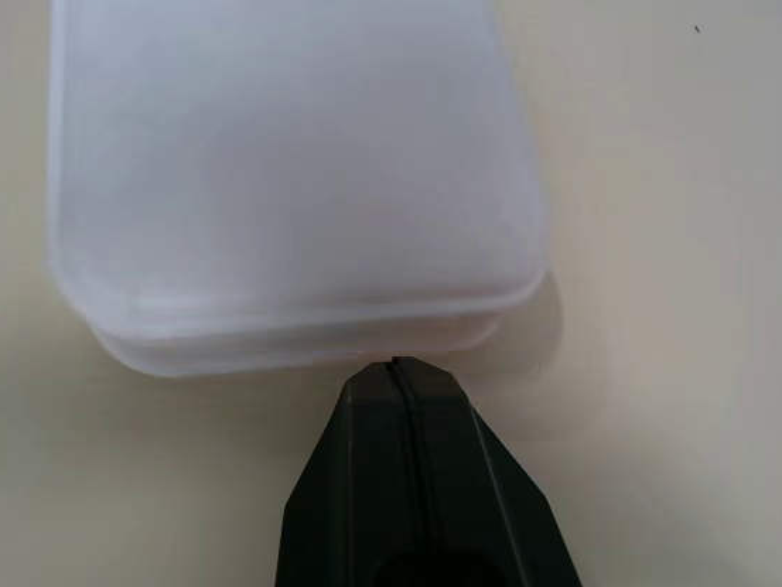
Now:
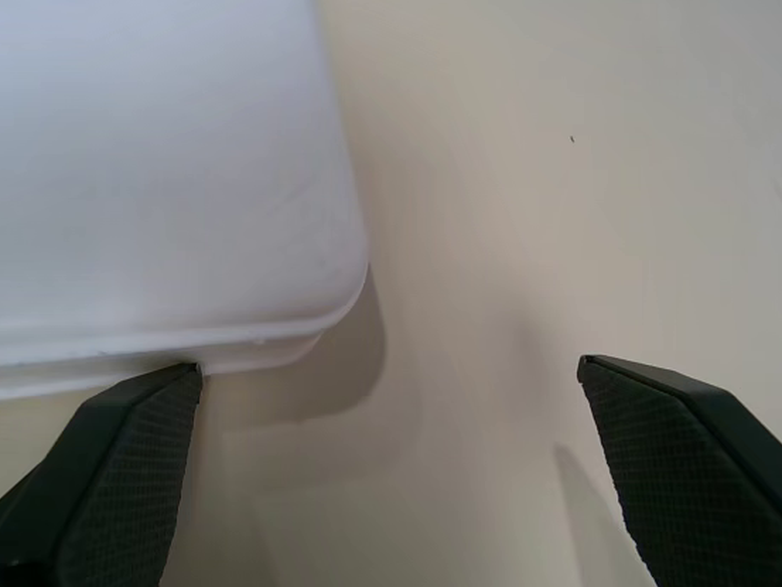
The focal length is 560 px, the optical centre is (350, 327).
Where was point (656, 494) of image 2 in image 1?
on the gripper
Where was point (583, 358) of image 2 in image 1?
moved
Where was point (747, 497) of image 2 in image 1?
on the gripper
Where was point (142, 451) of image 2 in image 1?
on the gripper
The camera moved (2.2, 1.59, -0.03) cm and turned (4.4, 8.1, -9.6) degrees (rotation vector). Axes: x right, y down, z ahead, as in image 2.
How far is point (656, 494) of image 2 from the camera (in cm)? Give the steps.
In image 1: it moves with the camera, so can't triangulate
Depth by eye ≈ 7.8 cm
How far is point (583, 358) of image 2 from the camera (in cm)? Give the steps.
In image 1: it moved, so can't triangulate
Depth by eye ≈ 10.1 cm
